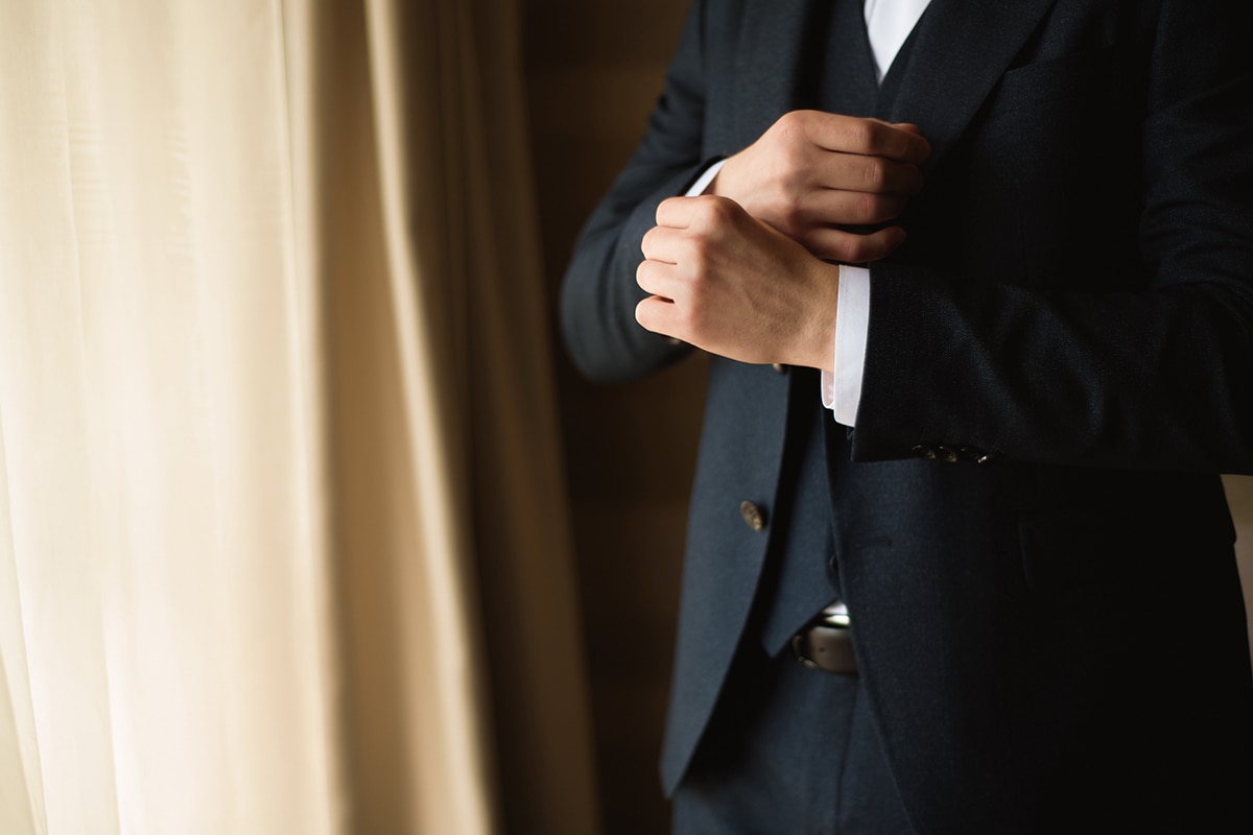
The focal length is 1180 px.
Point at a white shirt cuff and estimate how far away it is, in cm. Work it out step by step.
Location: (848, 346)
Opposite edges: (841, 423), (857, 267)
Size in the image = sqrt((857 - 841)**2 + (423 - 267)**2) = 157 px
Actual size ~ 8.5 cm
Distance from the camera = focal length * actual size / size in the image = 1180 * 8.5 / 157 = 63.9 cm
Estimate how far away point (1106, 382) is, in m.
0.623
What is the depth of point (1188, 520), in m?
0.711
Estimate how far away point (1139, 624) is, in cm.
69.6
